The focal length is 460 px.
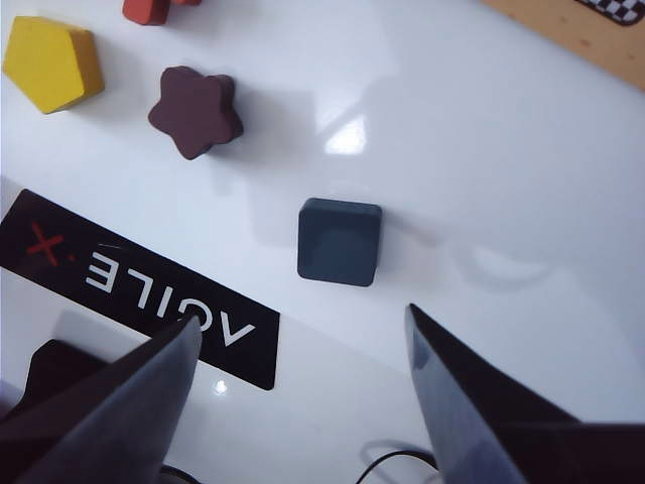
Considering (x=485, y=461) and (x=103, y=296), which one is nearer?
(x=485, y=461)

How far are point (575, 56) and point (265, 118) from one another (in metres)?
0.109

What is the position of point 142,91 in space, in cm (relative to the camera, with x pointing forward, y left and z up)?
(17.3, 7.0, 5.6)

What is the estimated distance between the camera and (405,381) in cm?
26.6

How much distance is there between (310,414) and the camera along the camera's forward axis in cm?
29.0

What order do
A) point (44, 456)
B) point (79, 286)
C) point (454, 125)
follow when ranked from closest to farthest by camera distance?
point (44, 456) < point (454, 125) < point (79, 286)

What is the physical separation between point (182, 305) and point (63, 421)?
19.5 centimetres

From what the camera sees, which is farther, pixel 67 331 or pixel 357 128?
pixel 67 331

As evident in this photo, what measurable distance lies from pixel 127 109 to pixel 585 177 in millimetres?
175

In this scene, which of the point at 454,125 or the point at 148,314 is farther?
the point at 148,314

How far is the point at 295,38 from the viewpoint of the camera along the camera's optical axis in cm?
15.8

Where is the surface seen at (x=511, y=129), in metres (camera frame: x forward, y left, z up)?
(0.169, -0.067, 0.041)

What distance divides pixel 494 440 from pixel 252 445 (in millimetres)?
276

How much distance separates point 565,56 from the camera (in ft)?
0.508

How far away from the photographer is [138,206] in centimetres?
19.6

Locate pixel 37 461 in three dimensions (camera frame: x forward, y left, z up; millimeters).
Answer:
(64, 41, -31)

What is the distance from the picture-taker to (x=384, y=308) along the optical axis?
0.202m

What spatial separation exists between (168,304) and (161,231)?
3.18 inches

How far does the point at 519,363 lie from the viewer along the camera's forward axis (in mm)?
211

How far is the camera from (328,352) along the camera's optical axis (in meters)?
0.266

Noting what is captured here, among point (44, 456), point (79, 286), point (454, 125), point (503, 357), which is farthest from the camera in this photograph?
point (79, 286)

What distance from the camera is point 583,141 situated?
165 millimetres

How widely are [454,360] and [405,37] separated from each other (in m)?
0.115
